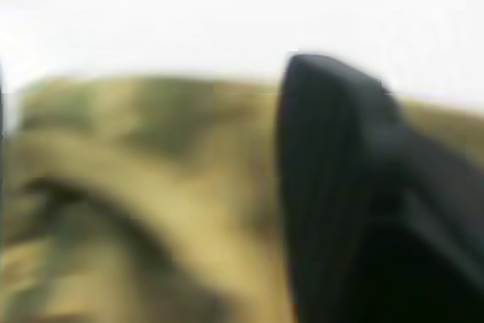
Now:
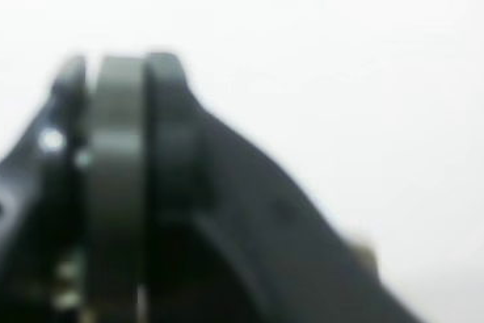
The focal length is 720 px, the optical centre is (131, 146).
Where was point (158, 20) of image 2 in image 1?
out of view
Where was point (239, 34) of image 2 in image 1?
out of view
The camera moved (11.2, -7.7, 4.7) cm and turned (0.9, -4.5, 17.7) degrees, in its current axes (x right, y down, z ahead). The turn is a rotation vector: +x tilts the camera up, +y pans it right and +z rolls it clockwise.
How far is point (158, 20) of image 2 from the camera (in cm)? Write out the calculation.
Same point in image 1: out of view, so can't triangulate
Depth ≈ 23.1 cm
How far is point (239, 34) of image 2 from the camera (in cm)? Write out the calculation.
Same point in image 1: out of view, so can't triangulate
Depth ≈ 21.1 cm
